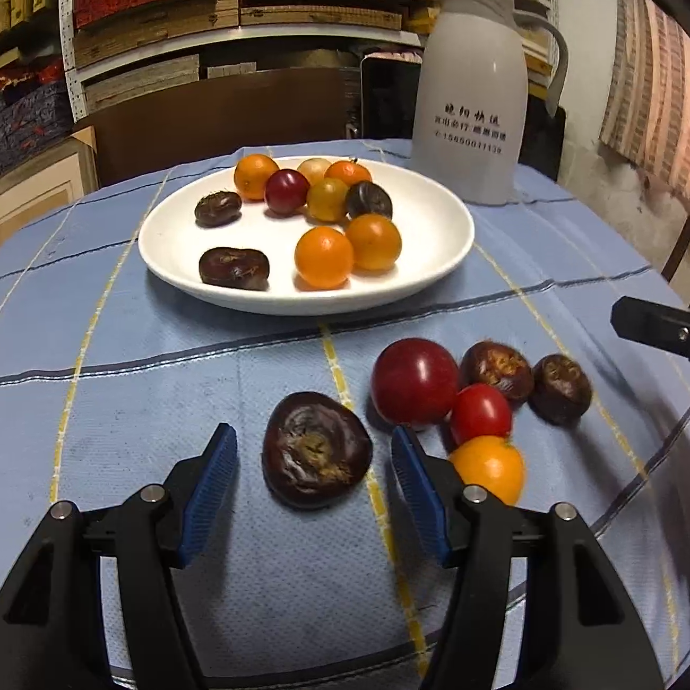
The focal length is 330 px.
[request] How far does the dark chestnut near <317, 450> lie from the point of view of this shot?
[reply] The camera is 11.3 centimeters from the dark chestnut near <317, 450>.
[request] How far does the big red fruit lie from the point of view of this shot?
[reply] The camera is 12.1 centimeters from the big red fruit.
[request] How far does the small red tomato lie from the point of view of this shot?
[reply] The camera is 11.8 centimeters from the small red tomato.
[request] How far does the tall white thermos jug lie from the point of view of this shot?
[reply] The camera is 24.2 centimeters from the tall white thermos jug.
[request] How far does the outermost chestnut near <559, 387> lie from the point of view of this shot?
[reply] The camera is 13.2 centimeters from the outermost chestnut near <559, 387>.
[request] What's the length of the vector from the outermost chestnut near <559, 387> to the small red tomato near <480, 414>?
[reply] 6.1 centimeters or so.
